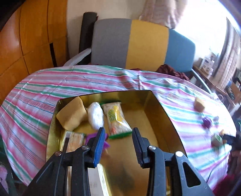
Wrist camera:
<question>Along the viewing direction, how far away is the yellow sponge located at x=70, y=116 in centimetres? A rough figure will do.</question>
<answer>19</answer>
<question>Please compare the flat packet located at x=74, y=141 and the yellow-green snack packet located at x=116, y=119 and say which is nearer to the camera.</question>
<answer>flat packet</answer>
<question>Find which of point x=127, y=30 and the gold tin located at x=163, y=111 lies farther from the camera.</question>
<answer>point x=127, y=30</answer>
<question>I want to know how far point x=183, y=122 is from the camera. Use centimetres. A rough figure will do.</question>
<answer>26</answer>
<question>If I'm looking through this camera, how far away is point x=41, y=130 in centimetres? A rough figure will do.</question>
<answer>20</answer>
